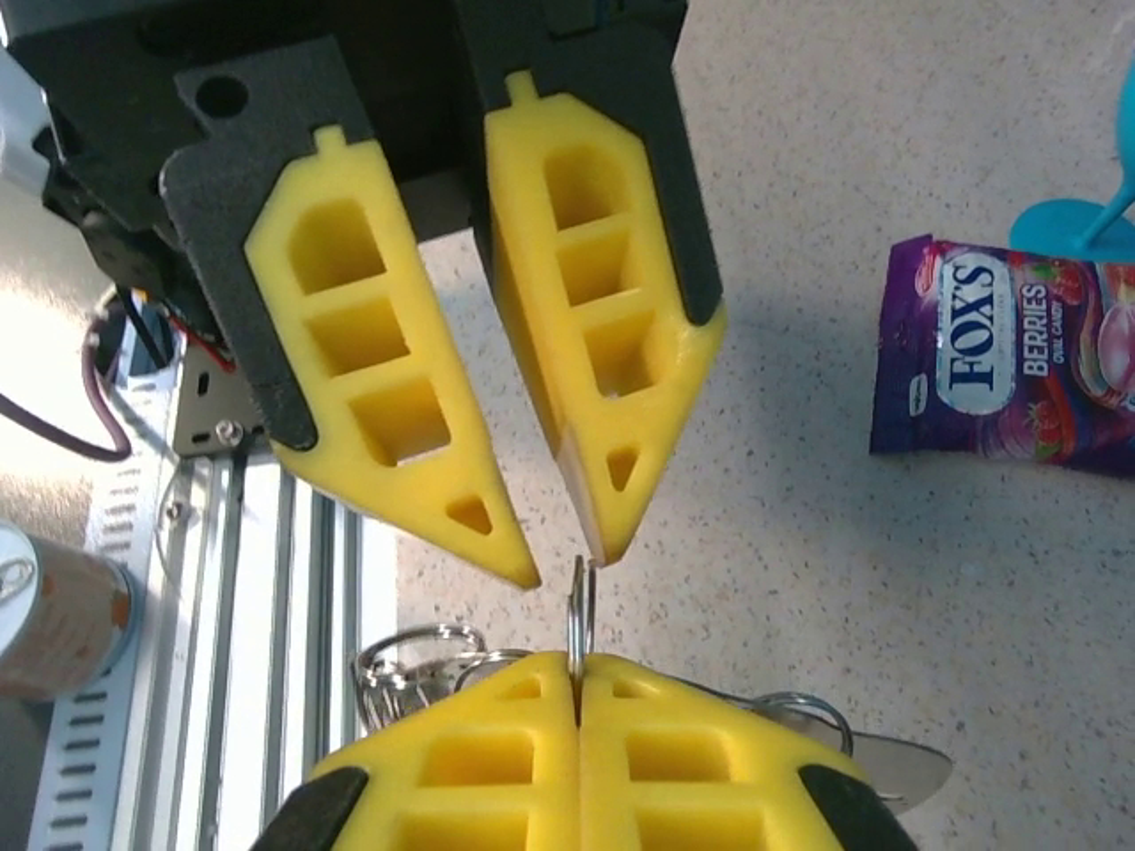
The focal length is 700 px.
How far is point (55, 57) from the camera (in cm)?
8.4
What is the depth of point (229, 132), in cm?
8.6
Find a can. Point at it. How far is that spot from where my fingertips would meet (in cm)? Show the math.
Where the fingertips would meet: at (580, 690), depth ~ 9.3 cm
Can: at (68, 601), depth ~ 31.0 cm
Ahead = object depth - fingertip depth = 31.0 - 9.3 = 21.7 cm
Right of the fingertips ~ -22.8 cm
Down from the fingertips ~ 4.2 cm
Total distance = sqrt(ahead**2 + right**2 + down**2) = sqrt(21.7**2 + (-22.8)**2 + 4.2**2) = 31.8 cm
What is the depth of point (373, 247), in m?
0.091
